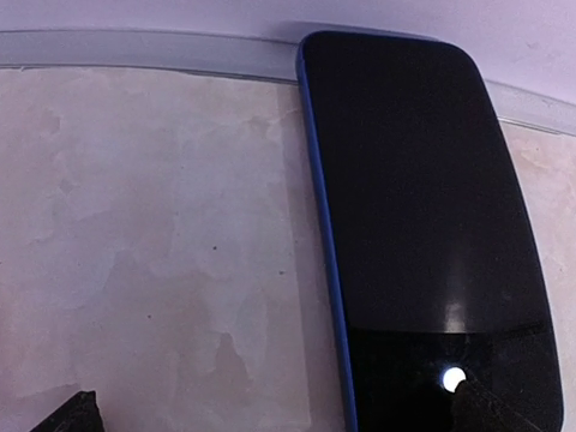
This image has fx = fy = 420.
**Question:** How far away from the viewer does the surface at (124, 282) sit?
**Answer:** 0.110 m

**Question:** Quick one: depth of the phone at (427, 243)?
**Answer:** 0.116 m

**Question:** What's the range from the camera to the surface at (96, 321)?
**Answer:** 0.105 m

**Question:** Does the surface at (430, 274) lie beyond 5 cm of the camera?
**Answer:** yes

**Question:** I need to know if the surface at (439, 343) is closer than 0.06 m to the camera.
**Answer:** no

